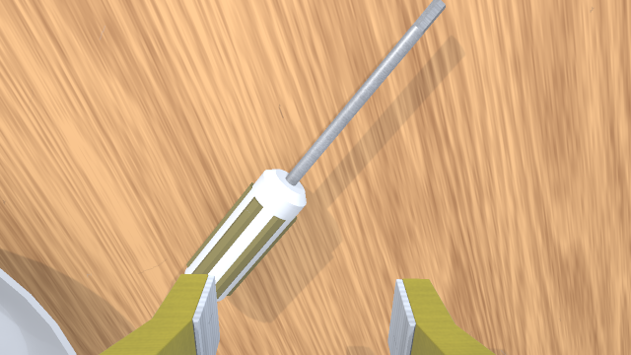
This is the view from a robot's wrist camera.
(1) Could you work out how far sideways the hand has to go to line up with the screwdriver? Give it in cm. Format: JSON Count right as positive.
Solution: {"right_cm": -0.7}
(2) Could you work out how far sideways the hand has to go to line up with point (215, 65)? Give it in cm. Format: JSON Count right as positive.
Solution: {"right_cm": -3.1}
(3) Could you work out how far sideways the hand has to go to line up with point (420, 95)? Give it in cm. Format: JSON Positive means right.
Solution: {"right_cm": 4.0}
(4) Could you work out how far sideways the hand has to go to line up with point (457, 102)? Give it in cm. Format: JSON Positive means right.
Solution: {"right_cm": 5.4}
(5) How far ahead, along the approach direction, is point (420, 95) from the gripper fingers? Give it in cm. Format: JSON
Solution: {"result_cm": 5.4}
